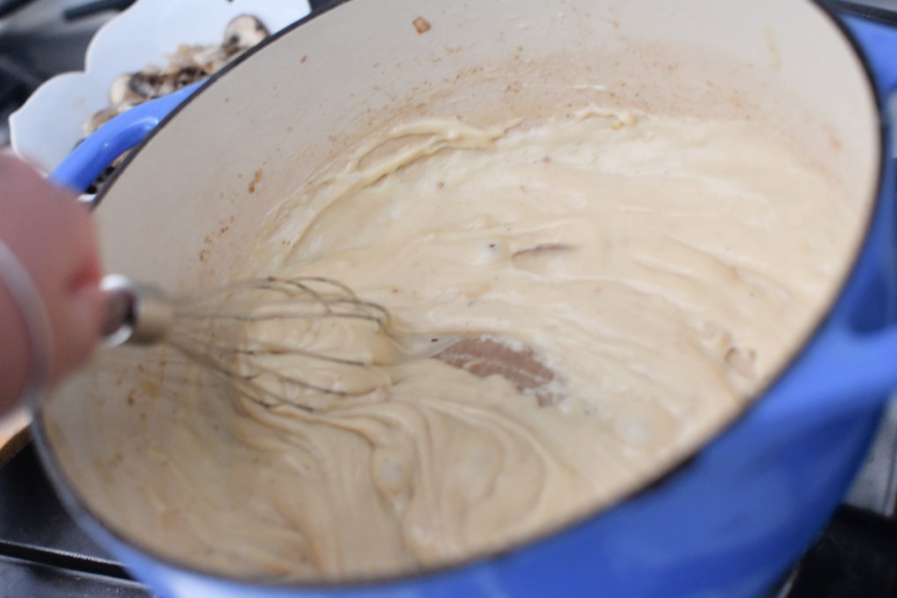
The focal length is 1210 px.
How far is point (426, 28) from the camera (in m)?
0.523
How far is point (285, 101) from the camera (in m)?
0.516
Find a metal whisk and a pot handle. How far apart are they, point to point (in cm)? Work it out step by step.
Metal whisk: at (264, 334), depth ≈ 50.8 cm
Pot handle: at (116, 139), depth ≈ 47.5 cm
Offset in the image plane ≈ 9.4 cm
Depth offset = 50.8 - 47.5 = 3.3 cm
Straight-line distance = sqrt(offset in the image plane^2 + depth offset^2) = sqrt(9.4^2 + 3.3^2) = 10.0 cm
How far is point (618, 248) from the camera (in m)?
0.511
